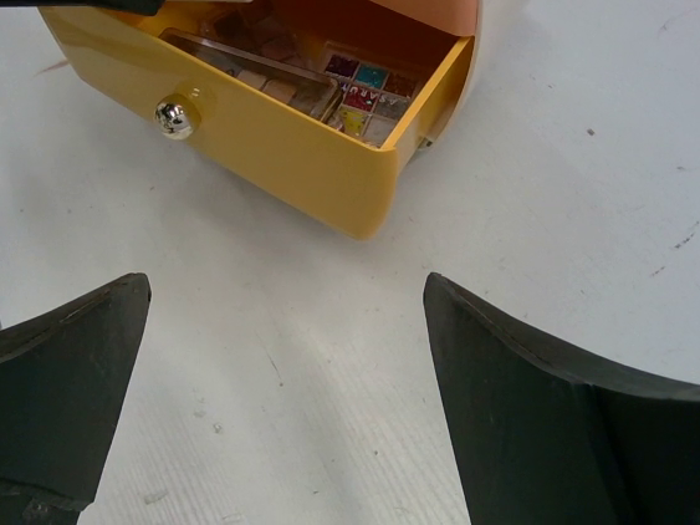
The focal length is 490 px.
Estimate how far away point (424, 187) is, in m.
0.386
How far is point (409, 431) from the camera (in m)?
0.305
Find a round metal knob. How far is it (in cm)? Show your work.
Pixel: (177, 126)
Endpoints: (161, 102), (185, 138)
Apparent size = sqrt((185 - 161)**2 + (138 - 102)**2) = 43 px
Physical size ~ 2.1 cm
Distance from the camera = focal length * physical size / apparent size = 490 * 2.1 / 43 = 23.9 cm
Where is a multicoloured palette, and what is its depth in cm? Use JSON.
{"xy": [378, 92], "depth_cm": 29.3}
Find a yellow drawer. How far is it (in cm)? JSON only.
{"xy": [335, 177], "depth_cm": 22.0}
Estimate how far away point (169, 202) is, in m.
0.382
